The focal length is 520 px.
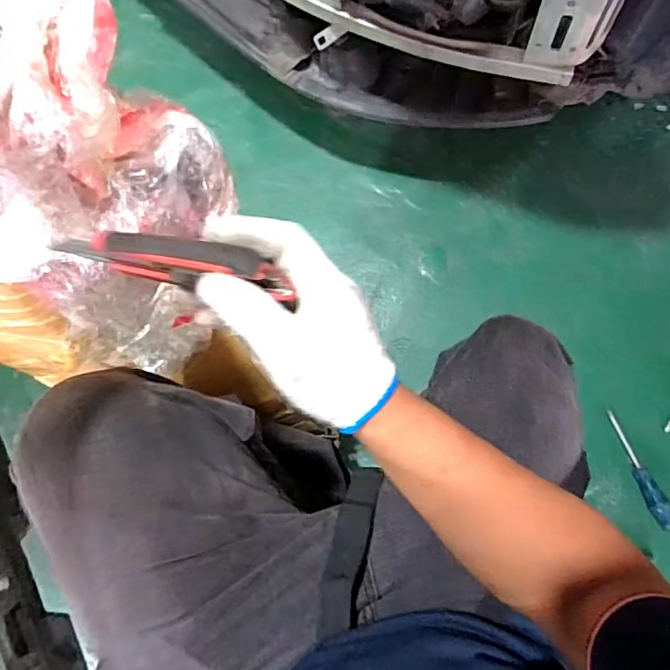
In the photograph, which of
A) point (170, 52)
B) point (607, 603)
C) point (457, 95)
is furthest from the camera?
point (170, 52)

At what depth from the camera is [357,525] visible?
0.47 m

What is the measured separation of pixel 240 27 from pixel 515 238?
0.55 m

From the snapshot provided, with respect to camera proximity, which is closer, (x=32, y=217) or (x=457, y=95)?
(x=32, y=217)

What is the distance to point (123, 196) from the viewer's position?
16.58 inches

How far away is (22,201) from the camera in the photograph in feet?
1.29

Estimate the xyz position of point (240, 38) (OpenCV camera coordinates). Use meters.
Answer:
(-0.138, -0.456, 0.844)

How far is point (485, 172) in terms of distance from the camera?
2.958ft

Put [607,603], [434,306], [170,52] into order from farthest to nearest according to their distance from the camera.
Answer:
[170,52], [434,306], [607,603]

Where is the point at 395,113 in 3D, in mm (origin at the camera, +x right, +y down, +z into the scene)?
(100, -344, 822)

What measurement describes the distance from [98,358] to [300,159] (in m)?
0.55

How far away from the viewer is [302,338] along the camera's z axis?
33.5 cm

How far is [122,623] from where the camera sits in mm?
401

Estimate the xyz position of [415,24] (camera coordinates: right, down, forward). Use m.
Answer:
(0.119, -0.437, 0.743)

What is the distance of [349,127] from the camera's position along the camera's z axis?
978 millimetres

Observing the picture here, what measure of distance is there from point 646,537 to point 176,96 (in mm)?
1171

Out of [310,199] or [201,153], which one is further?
[310,199]

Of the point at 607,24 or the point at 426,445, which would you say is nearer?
the point at 426,445

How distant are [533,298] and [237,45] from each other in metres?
0.64

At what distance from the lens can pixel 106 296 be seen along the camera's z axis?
489 millimetres

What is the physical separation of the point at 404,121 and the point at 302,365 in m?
0.62

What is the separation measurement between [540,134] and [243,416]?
2.494 feet

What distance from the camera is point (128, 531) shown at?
1.281 ft
